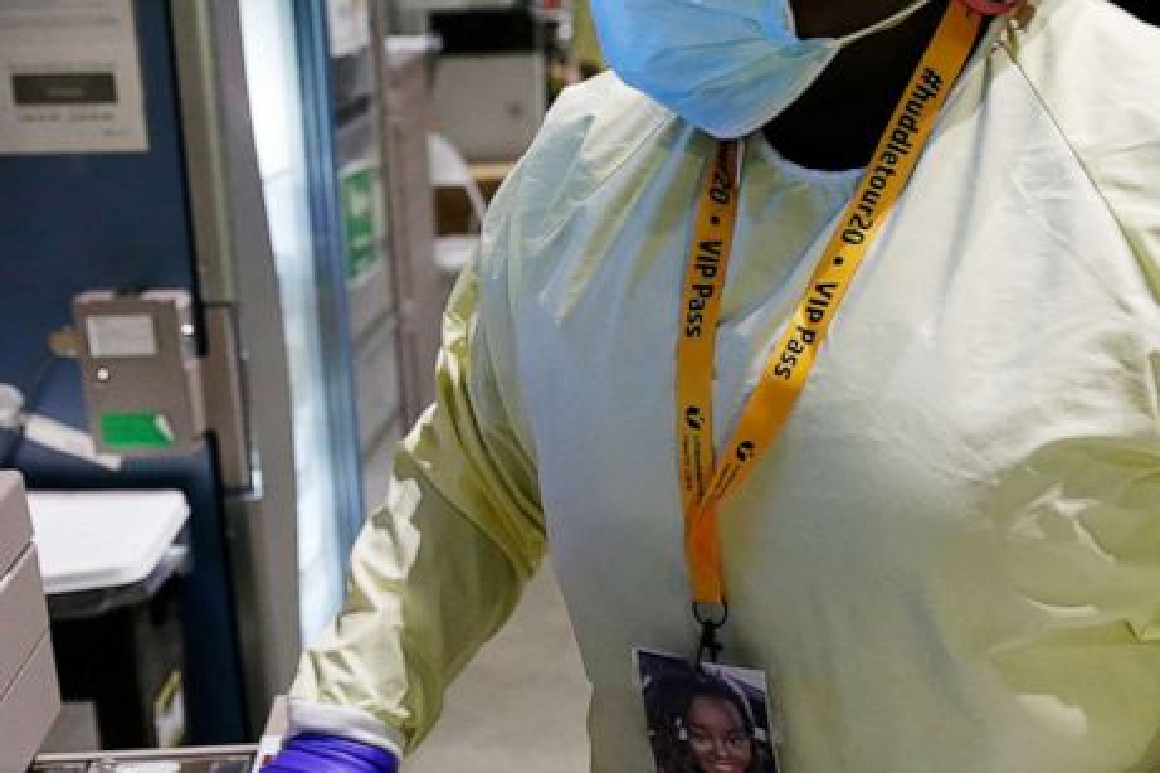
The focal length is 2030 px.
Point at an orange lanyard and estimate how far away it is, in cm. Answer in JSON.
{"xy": [803, 323], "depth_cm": 107.3}
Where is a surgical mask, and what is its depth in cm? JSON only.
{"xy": [715, 16], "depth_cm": 110.0}
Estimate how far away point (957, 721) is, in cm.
107.5
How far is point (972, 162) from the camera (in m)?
1.067
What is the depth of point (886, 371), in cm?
104.5
